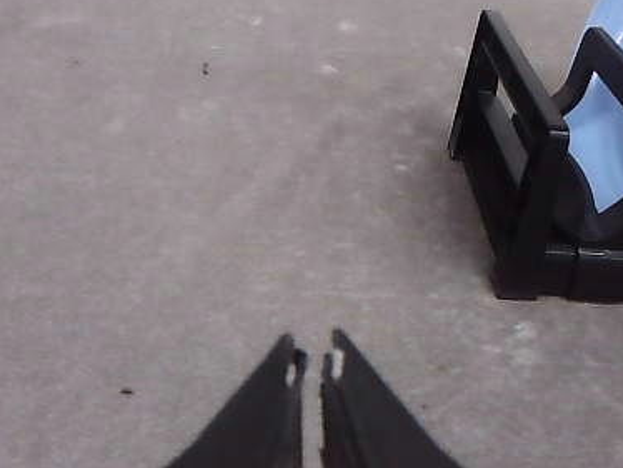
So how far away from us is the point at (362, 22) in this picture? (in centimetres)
I'd estimate 54.0 centimetres.
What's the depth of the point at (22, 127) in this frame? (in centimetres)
The point at (22, 127) sits about 38.4 centimetres away.
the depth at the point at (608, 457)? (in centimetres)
Depth: 25.7 centimetres.
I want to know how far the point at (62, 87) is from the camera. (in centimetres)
The camera is 42.1 centimetres from the point at (62, 87).
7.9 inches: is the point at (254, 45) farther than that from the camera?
Yes.
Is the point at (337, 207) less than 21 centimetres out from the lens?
No.
